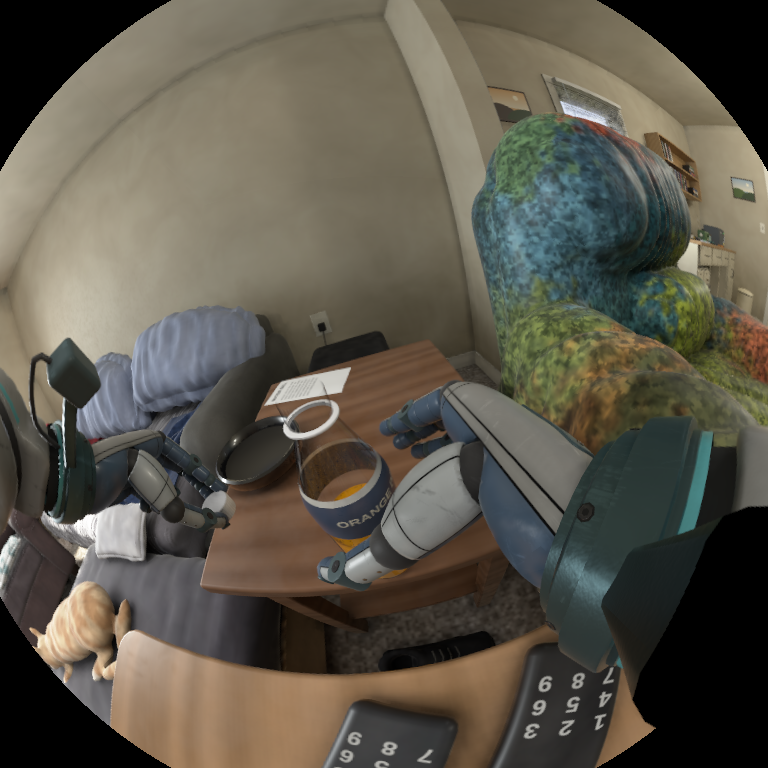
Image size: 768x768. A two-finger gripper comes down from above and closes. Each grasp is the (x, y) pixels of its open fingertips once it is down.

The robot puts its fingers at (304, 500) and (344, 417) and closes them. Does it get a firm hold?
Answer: Yes

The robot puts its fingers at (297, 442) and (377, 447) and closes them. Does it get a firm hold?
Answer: Yes

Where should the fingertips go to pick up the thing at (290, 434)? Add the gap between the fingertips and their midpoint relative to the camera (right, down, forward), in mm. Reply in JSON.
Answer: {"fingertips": [[289, 473], [368, 433]], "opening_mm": 56, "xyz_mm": [-34, 43, 156]}

